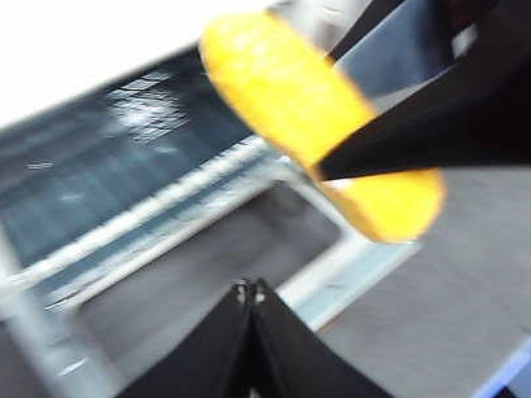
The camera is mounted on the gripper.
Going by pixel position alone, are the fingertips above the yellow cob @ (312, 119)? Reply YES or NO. NO
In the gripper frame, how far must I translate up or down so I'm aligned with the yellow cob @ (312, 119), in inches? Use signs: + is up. 0.8
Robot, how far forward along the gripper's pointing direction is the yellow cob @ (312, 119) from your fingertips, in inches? 3.5
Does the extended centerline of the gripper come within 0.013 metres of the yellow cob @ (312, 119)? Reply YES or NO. NO
